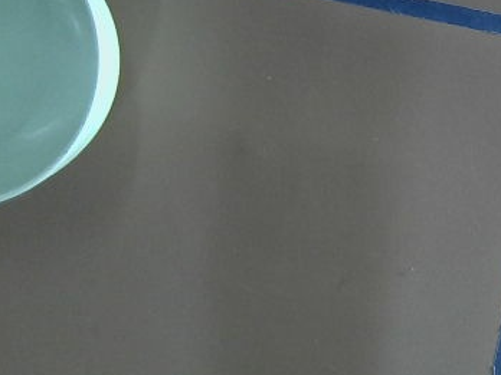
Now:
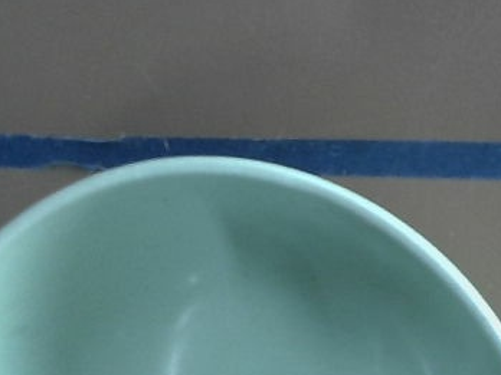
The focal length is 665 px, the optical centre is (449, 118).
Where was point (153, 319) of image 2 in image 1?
out of view
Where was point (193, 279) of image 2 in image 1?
out of view
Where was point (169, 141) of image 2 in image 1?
out of view
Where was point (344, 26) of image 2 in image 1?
out of view
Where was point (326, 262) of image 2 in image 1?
out of view
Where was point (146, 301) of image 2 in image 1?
out of view
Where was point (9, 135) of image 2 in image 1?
out of view
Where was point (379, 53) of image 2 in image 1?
out of view
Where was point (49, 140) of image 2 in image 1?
out of view
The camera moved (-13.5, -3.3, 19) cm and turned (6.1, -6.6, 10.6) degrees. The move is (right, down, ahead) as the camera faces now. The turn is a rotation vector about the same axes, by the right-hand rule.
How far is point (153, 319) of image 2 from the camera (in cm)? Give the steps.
In image 1: out of view, so can't triangulate
Estimated depth ≈ 16.9 cm
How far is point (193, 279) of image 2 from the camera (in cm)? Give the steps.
In image 1: out of view, so can't triangulate
Estimated depth ≈ 16.8 cm
